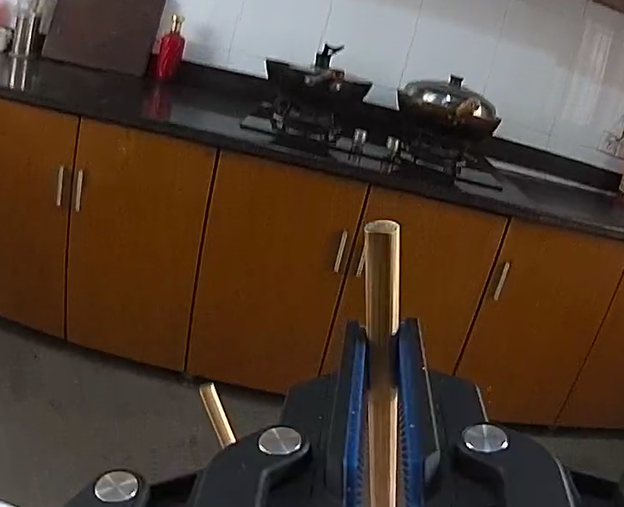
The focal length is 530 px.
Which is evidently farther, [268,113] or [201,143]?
[268,113]

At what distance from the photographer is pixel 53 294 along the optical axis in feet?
4.592

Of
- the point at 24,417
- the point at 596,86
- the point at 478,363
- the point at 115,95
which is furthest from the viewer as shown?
the point at 596,86

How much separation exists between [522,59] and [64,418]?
1.818 metres

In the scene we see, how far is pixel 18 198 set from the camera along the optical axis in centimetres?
129.2

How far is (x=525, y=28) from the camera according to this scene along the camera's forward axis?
162.1cm

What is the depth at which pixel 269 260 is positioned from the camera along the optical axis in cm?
134.3

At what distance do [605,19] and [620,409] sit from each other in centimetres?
140.3

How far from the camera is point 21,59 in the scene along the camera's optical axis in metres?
1.534

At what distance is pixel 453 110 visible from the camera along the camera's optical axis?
136.7 cm

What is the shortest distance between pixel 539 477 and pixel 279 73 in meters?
1.418

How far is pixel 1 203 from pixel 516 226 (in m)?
1.397

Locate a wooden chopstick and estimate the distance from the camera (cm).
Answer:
[380, 401], 12.0 cm

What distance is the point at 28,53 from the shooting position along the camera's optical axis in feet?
5.234

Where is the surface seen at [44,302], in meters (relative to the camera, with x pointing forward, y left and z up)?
(1.410, 0.782, -0.154)

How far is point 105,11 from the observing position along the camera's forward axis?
1.573 meters

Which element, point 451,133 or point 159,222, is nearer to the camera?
point 159,222

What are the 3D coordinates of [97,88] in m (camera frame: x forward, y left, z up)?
(1.392, 0.627, 0.454)
